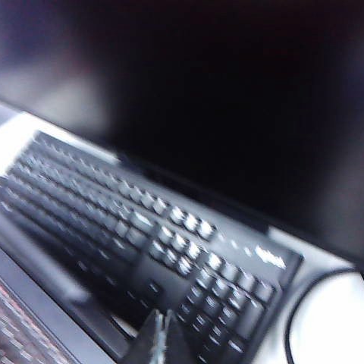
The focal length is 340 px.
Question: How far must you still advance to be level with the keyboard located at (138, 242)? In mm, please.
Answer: 241 millimetres

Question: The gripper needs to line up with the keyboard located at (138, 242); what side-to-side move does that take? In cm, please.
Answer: left by 6.2 centimetres

